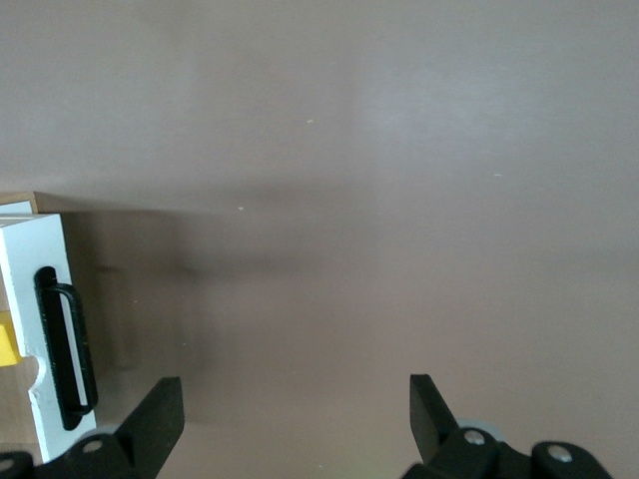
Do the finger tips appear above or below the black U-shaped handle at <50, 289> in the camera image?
below
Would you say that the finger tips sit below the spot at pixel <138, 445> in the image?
no
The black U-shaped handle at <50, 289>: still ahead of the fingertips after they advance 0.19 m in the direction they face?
yes
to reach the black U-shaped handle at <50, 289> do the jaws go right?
no
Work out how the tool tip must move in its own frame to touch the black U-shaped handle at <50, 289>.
left 0.285 m / down 0.023 m / forward 0.257 m
